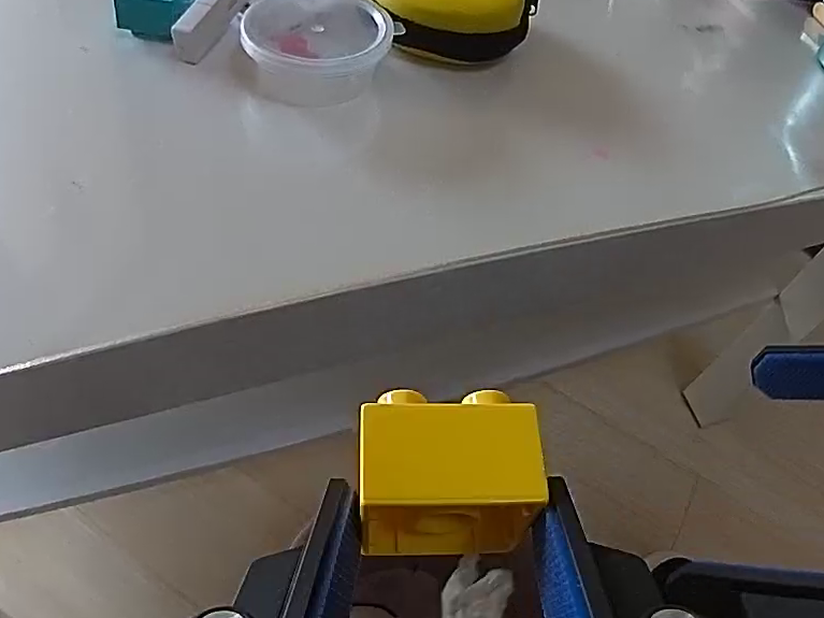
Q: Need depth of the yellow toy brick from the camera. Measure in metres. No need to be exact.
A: ~0.11m.
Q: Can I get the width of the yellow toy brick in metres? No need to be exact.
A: ~0.03m.
